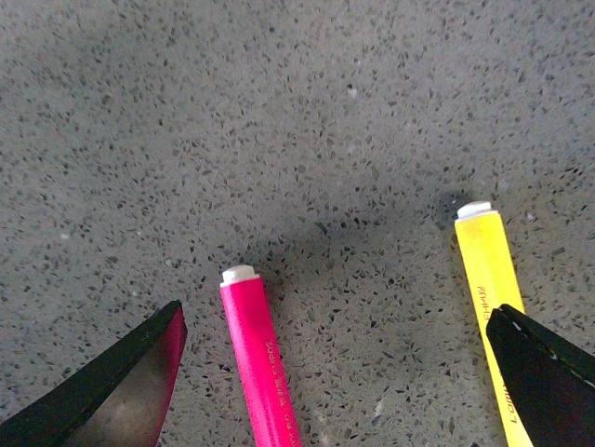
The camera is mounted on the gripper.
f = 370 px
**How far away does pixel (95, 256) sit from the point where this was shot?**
14.9 centimetres

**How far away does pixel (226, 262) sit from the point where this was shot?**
14.3 centimetres

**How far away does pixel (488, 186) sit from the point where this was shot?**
13.7 centimetres

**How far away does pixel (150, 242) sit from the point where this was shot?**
14.7 centimetres

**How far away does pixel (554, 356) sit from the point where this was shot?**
7.5 centimetres

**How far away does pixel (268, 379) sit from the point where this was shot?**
12.7 centimetres

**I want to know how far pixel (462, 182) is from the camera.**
13.8 centimetres

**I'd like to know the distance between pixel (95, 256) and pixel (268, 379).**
8.5 centimetres

